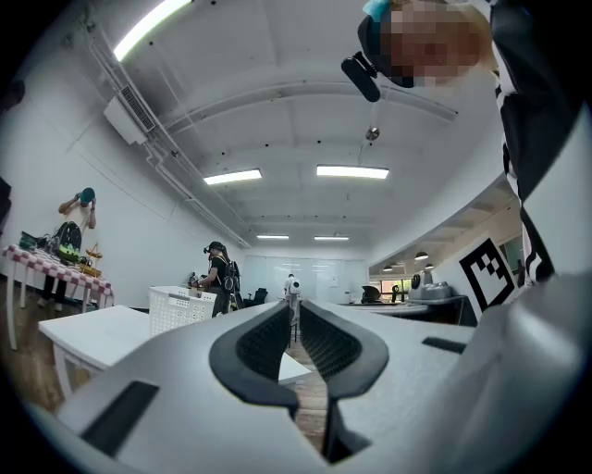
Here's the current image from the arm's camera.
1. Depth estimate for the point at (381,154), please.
Looking through the camera, the point at (381,154) is about 2.46 m away.
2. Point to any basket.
(176,307)
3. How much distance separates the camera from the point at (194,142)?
The estimated depth of the point at (194,142) from the camera is 2.30 m.
